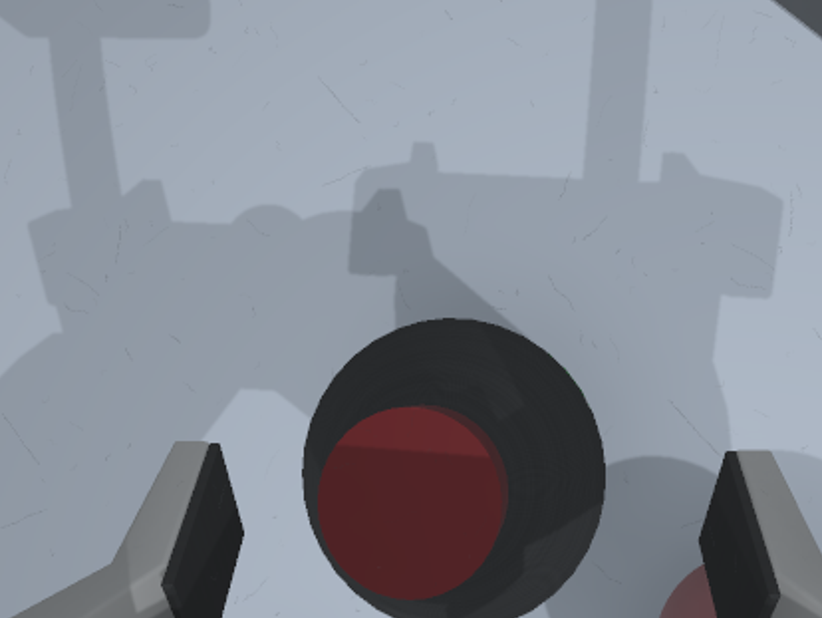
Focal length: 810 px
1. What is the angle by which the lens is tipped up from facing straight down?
approximately 13 degrees
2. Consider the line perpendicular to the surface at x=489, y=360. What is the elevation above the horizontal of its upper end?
approximately 34 degrees
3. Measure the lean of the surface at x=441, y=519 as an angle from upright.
approximately 90 degrees
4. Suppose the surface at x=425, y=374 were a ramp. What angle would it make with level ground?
approximately 56 degrees
